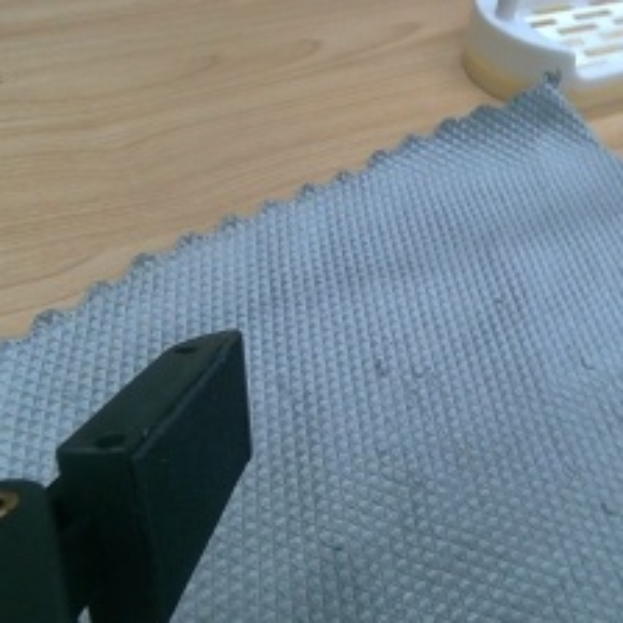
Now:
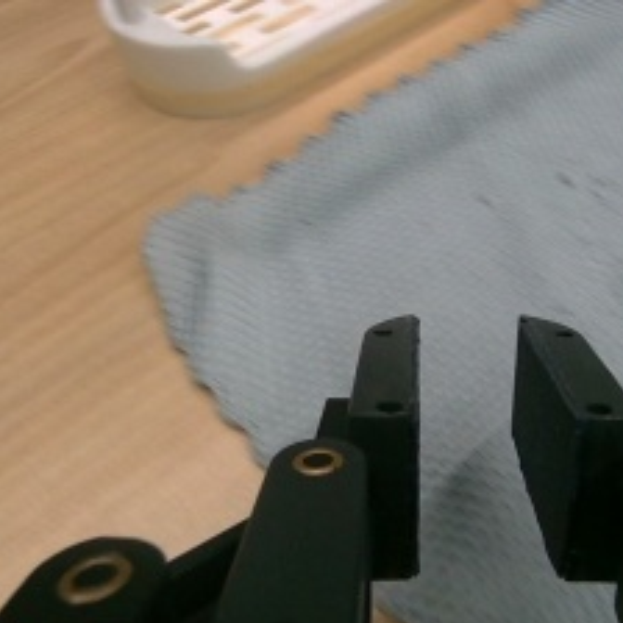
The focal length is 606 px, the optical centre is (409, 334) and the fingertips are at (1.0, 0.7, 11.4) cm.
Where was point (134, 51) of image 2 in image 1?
[500, 41]
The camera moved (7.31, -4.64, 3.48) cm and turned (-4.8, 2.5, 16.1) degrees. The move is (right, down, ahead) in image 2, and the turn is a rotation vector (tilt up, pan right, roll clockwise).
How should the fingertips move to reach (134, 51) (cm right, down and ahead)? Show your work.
In image 1: (500, 41)
Lens distortion: small
Corrected for the turn = (500, 41) rotated by (4.8, -2.5, -16.1) degrees = (381, -34)
Shift in x = 381 - 134 = 247 px
Pixels from centre = 381 - 409 = -28 px
Depth = (focal length * move right - pixels from centre * move ahead) / shift = (606 * 7.31 - (-28) * 3.48) / 247 = (4429.86 - (-97.44)) / 247 = 4527.3 / 247 = 18.3 cm
Right of the camera = (x - centre x) * depth / focal length = (134 - 409) * 18.3 / 606 = -8.3 cm
Down from the camera = (y - centre y) * depth / focal length = (51 - 334) * 18.3 / 606 = -8.5 cm
From the fingertips = (right, down, depth) - fingertips = (-8.3, -8.5, 18.3) - (1.0, 0.7, 11.4) = (-9.3, -9.2, 6.9) cm
Would the fingertips close on that exact spot? no
